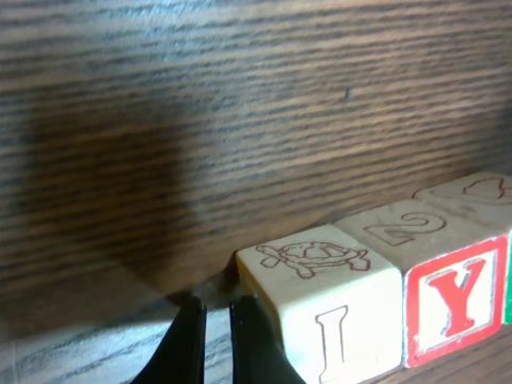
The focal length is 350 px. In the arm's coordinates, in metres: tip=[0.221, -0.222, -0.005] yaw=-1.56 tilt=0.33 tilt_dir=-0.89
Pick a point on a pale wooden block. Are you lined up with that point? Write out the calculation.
Pale wooden block: pixel (506, 203)
Going straight down, the gripper lands at: (206, 303)
Gap right in the image ≈ 0.077 m
Gap up in the image ≈ 0.031 m
Image right, in the arm's axes = (cos(yaw), sin(yaw)) = (cos(-1.56), sin(-1.56)) = (0.011, -1.000)
Image up, in the arm's axes = (-sin(yaw), cos(yaw)) = (1.000, 0.011)
Move = gap right * image right + gap up * image up = 0.077 * (0.011, -1.000) + 0.031 * (1.000, 0.011) = (0.032, -0.077) m
New position = tip + move = (0.221, -0.222) + (0.032, -0.077) = (0.253, -0.299) m
Distance to move = sqrt(0.032^2 + (-0.077)^2) = 0.083 m
Lined up (within 0.02 m)? 0.083 >= 0.02, so no
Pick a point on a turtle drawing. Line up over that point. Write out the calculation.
Turtle drawing: pixel (304, 256)
Going straight down, the gripper lands at: (206, 303)
Gap right in the image ≈ 0.022 m
Gap up in the image ≈ 0.019 m
Image right, in the arm's axes = (cos(yaw), sin(yaw)) = (cos(-1.56), sin(-1.56)) = (0.011, -1.000)
Image up, in the arm's axes = (-sin(yaw), cos(yaw)) = (1.000, 0.011)
Move = gap right * image right + gap up * image up = 0.022 * (0.011, -1.000) + 0.019 * (1.000, 0.011) = (0.019, -0.022) m
New position = tip + move = (0.221, -0.222) + (0.019, -0.022) = (0.240, -0.244) m
Distance to move = sqrt(0.019^2 + (-0.022)^2) = 0.029 m
Lined up before moving (within 0.02 m)? 0.029 >= 0.02, so no
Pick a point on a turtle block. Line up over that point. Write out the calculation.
Turtle block: pixel (321, 281)
Going straight down, the gripper lands at: (206, 303)
Gap right in the image ≈ 0.021 m
Gap up in the image ≈ 0.018 m
Image right, in the arm's axes = (cos(yaw), sin(yaw)) = (cos(-1.56), sin(-1.56)) = (0.011, -1.000)
Image up, in the arm's axes = (-sin(yaw), cos(yaw)) = (1.000, 0.011)
Move = gap right * image right + gap up * image up = 0.021 * (0.011, -1.000) + 0.018 * (1.000, 0.011) = (0.018, -0.021) m
New position = tip + move = (0.221, -0.222) + (0.018, -0.021) = (0.239, -0.243) m
Distance to move = sqrt(0.018^2 + (-0.021)^2) = 0.028 m
Lined up before moving (within 0.02 m)? 0.028 >= 0.02, so no
